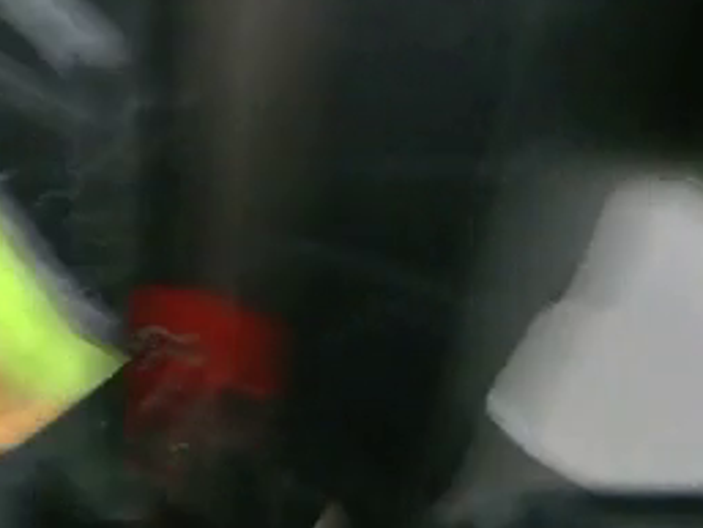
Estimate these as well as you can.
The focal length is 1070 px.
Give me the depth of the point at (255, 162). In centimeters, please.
4.8 cm
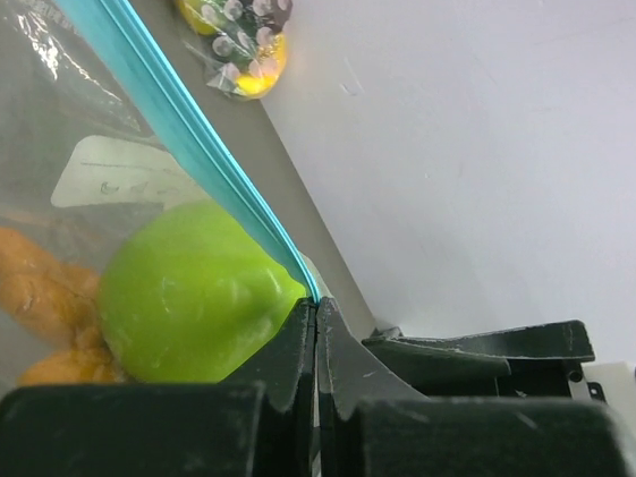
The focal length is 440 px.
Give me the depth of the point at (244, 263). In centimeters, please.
17.0 cm
